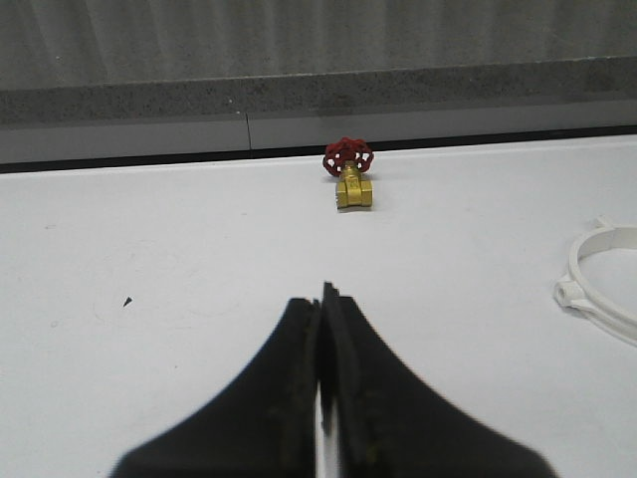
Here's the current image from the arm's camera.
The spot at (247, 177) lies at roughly 53.4 centimetres from the camera.
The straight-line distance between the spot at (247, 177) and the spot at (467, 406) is 33.3 centimetres.
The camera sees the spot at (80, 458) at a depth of 27.3 centimetres.
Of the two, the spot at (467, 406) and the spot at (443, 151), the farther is the spot at (443, 151).
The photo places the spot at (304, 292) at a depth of 38.0 centimetres.
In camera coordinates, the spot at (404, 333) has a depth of 34.1 centimetres.
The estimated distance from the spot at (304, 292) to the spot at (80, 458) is 17.8 centimetres.
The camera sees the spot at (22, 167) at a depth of 57.0 centimetres.
